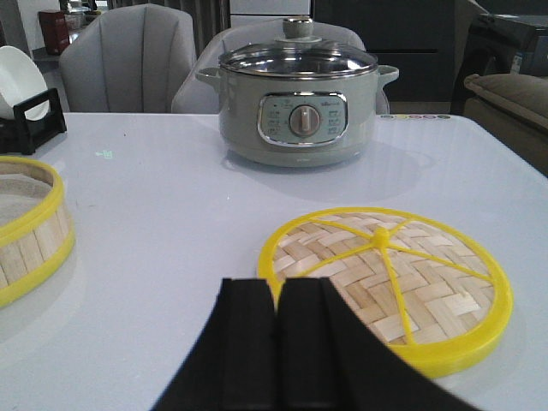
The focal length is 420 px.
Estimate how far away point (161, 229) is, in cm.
48.0
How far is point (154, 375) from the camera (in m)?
0.304
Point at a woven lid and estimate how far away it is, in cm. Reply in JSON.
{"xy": [429, 291], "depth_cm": 33.8}
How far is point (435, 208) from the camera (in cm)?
52.3
